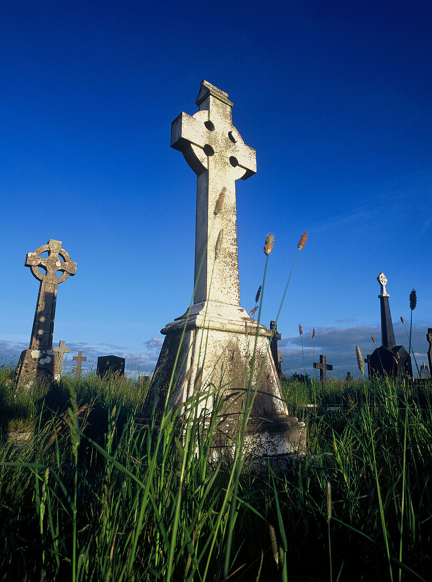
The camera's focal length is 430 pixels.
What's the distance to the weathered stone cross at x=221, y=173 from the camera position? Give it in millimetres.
Somewhere near 3278 mm.
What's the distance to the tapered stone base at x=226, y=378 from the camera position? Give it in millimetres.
Somewhere near 2601 mm.
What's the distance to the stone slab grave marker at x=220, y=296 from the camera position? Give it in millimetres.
Somewhere near 2966 mm.
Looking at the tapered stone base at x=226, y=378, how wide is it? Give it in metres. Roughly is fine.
That'd be about 0.89 m.
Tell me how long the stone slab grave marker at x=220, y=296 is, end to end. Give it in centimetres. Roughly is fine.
I'd say 242 cm.
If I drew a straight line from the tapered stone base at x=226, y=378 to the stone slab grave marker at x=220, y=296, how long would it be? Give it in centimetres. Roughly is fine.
approx 61 cm
